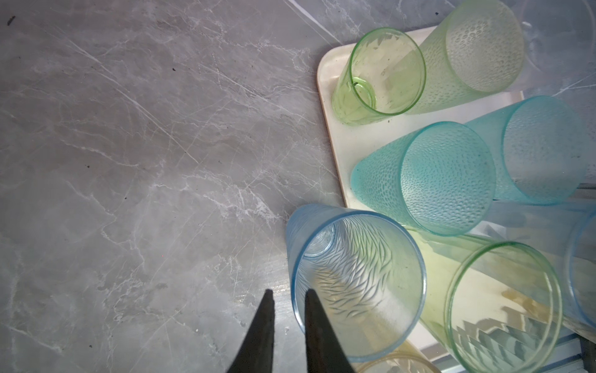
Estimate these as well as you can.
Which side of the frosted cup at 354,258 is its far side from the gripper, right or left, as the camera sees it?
Right.

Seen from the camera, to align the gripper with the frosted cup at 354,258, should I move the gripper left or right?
Right.

